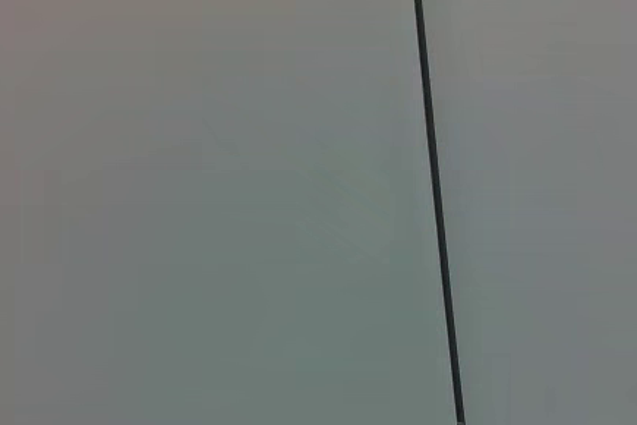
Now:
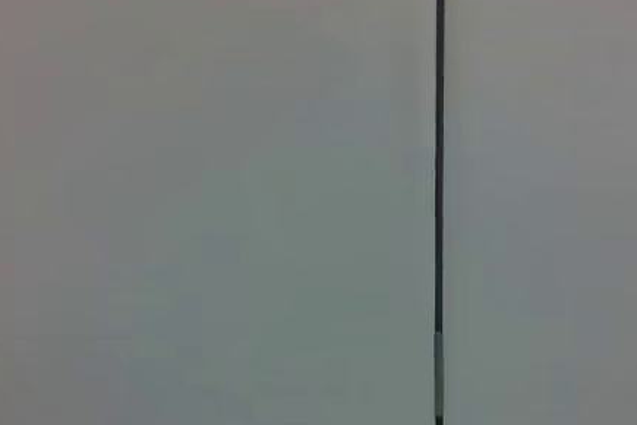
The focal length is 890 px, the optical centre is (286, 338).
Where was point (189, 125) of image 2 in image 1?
[202, 242]
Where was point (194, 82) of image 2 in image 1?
[203, 202]
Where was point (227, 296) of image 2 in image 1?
[252, 403]
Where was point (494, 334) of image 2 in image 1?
[518, 421]
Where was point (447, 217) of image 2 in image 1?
[459, 310]
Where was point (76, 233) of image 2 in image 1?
[102, 353]
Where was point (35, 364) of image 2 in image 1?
out of view
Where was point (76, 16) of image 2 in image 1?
[88, 150]
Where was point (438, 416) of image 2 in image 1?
out of view
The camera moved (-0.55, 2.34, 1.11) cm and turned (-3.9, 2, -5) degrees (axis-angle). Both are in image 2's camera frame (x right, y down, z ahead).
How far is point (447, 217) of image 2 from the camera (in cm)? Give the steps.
In image 1: (459, 310)
Lens distortion: small
With the camera's turn undone = (459, 310) rotated by (3.9, -2, 5) degrees = (432, 263)
Parallax in y = 263 - 217 = 46 px
Pixels from centre = 263 - 338 = -75 px
Depth = (focal length * move down - pixels from centre * move ahead) / parallax = (890 * 2.34 - (-75) * 1.11) / 46 = (2082.6 - (-83.25)) / 46 = 2165.85 / 46 = 47.1 cm
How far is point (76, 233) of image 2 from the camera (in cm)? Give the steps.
In image 1: (102, 353)
Lens distortion: small
With the camera's turn undone = (102, 353) rotated by (3.9, -2, 5) degrees = (71, 275)
Parallax in y = 275 - 233 = 42 px
Pixels from centre = 275 - 338 = -63 px
Depth = (focal length * move down - pixels from centre * move ahead) / parallax = (890 * 2.34 - (-63) * 1.11) / 42 = (2082.6 - (-69.93)) / 42 = 2152.53 / 42 = 51.3 cm
